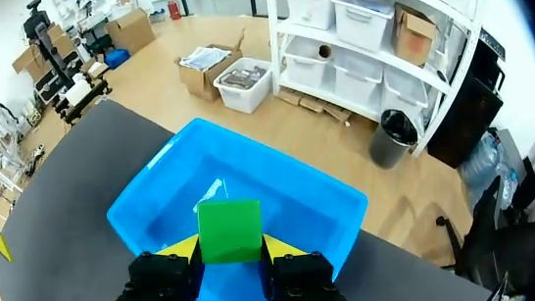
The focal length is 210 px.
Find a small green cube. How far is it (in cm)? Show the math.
Position in the image: (228, 225)
Endpoints: (199, 232), (261, 230)
Apparent span = √((261 - 199)² + (232 - 230)²) = 62 px
Physical span ≈ 3.1 cm
Depth = focal length · physical span / apparent span = 210 · 3.1 / 62 = 10.5 cm
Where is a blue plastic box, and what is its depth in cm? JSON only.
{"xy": [312, 212], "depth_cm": 23.5}
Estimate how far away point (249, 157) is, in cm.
24.1
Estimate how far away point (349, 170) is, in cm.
103.9
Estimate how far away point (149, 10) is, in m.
3.08
